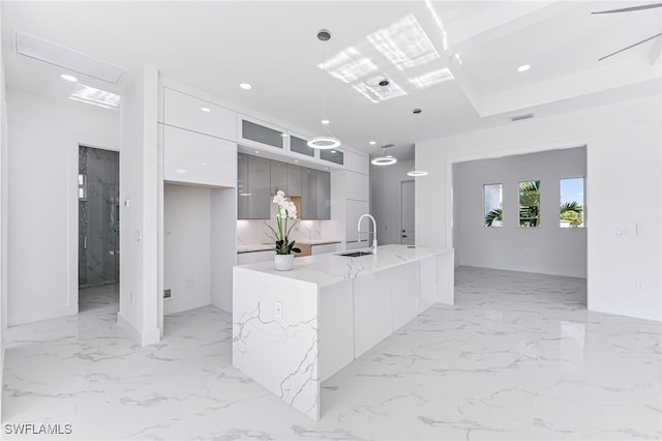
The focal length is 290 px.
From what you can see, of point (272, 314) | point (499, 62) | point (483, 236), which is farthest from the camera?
point (483, 236)

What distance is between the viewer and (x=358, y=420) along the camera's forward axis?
1886 mm

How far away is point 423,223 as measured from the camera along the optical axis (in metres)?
5.79

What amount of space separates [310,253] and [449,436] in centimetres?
380

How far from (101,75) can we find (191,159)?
1.24m

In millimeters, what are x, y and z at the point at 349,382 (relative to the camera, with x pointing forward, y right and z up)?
(2336, 145, -1300)

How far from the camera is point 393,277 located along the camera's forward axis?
3406 mm

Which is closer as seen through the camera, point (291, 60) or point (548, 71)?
point (291, 60)

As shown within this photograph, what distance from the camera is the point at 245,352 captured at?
2.44 metres

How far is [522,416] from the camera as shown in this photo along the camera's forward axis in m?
1.92

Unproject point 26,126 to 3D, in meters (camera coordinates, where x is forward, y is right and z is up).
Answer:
(3.64, -3.81, 1.17)

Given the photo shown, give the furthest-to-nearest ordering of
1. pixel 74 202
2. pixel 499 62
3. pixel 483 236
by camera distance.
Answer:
pixel 483 236 > pixel 74 202 > pixel 499 62

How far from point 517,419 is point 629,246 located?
361 cm

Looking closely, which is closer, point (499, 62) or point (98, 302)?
point (499, 62)

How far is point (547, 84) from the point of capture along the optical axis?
3.87m

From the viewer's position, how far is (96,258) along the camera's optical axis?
5820 mm

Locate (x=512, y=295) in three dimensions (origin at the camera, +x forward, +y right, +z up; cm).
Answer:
(500, 312, -129)

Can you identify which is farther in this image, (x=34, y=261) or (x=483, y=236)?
(x=483, y=236)

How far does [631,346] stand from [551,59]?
3.19 metres

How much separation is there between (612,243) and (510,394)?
3.35 meters

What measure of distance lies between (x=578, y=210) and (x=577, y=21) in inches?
217

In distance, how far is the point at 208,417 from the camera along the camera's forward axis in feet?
6.24

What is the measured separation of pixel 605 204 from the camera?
4090 millimetres
